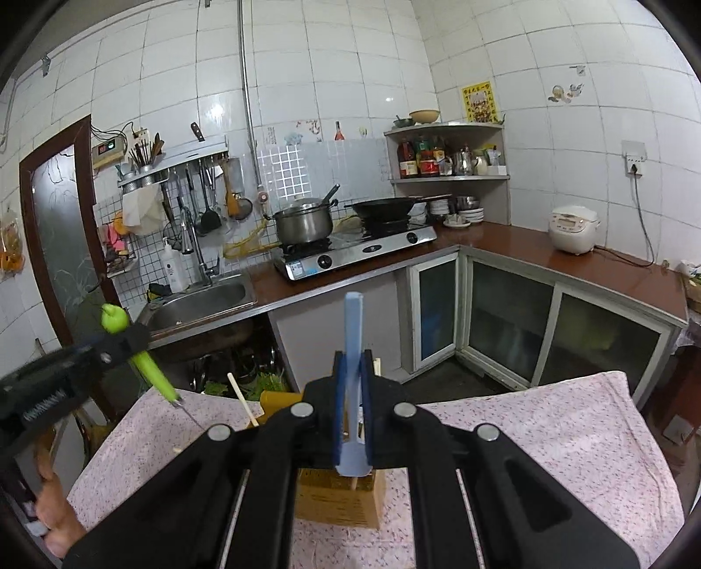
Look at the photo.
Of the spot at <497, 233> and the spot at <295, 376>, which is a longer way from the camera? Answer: spot at <497, 233>
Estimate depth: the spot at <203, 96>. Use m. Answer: 0.981
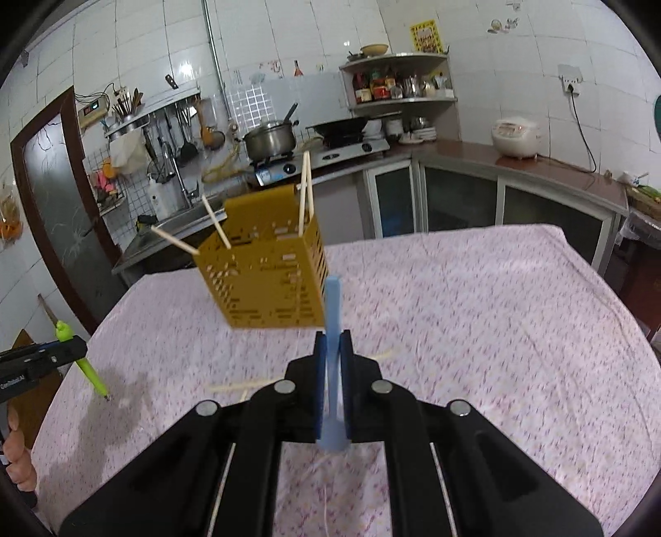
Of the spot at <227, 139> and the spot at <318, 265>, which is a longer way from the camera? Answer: spot at <227, 139>
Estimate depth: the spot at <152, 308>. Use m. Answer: 0.437
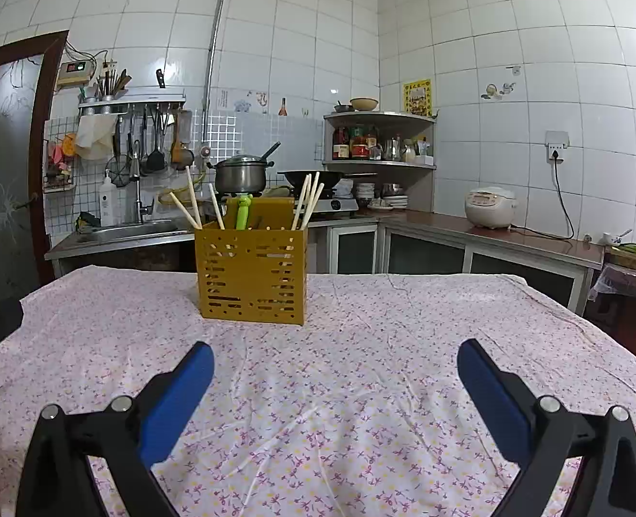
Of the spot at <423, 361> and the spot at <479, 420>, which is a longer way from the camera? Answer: spot at <423, 361>
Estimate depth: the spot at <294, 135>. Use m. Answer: 1.784
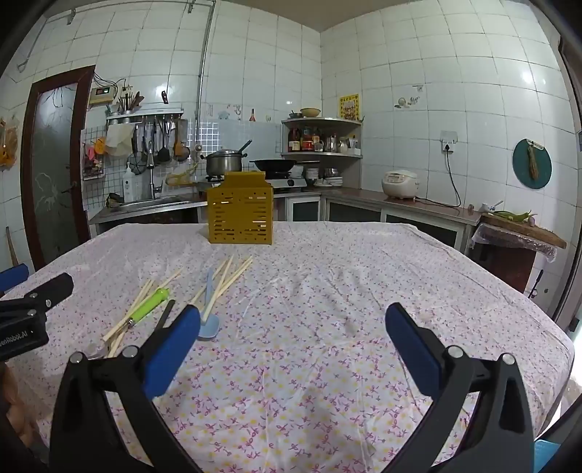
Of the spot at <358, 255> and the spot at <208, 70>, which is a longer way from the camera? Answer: spot at <208, 70>
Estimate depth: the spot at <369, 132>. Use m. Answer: 1.810
